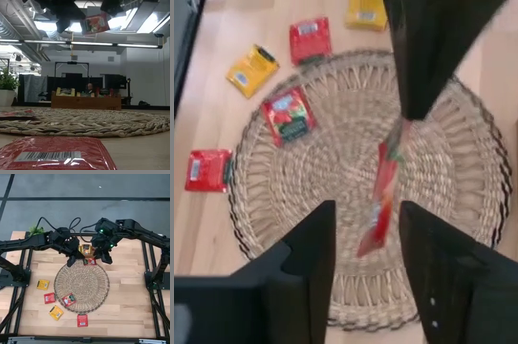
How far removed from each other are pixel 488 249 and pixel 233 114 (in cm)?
47.0

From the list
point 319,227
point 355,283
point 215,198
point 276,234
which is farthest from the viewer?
point 215,198

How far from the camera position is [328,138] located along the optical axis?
43.4 centimetres

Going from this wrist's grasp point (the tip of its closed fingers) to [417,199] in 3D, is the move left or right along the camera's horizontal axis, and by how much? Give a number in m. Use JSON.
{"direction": "right", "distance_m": 0.083}

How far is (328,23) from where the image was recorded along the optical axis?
47.9 centimetres

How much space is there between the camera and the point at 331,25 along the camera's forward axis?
1.573ft

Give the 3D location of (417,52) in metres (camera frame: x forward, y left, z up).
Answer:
(0.128, -0.030, 0.049)

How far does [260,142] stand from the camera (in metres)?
0.46

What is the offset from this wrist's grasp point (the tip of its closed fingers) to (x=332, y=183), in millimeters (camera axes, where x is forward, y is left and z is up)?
(308, 25, 3)

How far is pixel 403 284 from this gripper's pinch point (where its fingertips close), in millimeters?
294

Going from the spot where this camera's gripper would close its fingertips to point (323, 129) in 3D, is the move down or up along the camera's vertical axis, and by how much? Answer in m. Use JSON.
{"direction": "up", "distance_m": 0.078}

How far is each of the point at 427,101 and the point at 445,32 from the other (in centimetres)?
2.9

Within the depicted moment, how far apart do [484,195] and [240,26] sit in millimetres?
465

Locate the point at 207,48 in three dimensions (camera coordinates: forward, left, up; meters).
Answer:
(0.523, 0.239, 0.214)

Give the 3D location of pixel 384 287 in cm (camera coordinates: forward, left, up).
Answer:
(37.5, -4.6, -14.0)

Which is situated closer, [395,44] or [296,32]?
[395,44]

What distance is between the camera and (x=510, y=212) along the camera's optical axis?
36.9 centimetres

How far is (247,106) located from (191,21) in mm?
217

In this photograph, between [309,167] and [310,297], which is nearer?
[310,297]

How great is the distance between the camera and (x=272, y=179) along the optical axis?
438 mm

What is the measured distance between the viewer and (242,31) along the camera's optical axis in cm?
51.5

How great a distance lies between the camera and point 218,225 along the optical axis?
1.453ft

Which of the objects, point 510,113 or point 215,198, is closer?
point 510,113

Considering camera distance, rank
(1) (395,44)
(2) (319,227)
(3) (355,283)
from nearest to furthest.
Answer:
(2) (319,227)
(1) (395,44)
(3) (355,283)

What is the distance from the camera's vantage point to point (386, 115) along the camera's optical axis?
423 mm

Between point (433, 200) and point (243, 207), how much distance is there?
0.855ft

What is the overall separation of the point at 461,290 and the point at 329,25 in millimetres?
489
